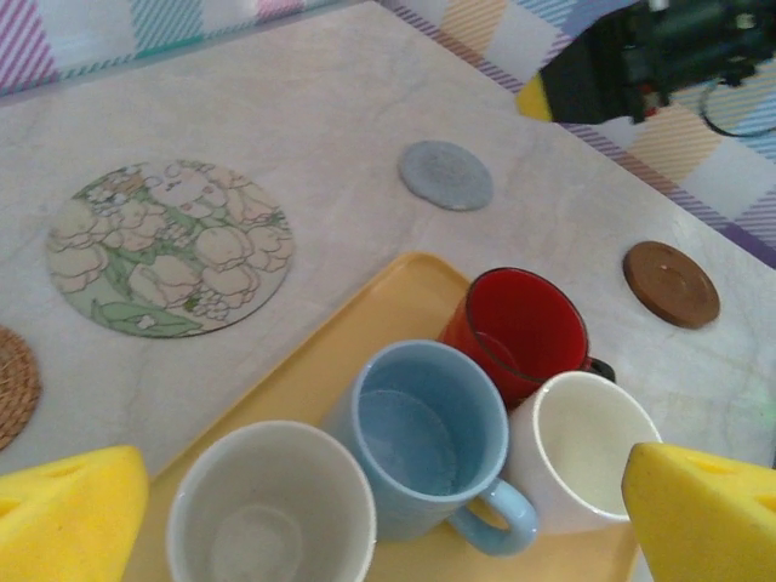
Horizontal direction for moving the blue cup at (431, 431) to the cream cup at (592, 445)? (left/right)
right
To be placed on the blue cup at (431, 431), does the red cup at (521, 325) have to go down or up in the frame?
down
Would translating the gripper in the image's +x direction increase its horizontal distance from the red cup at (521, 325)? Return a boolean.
false
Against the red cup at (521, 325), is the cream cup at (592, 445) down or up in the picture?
down
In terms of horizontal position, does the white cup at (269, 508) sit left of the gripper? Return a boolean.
true
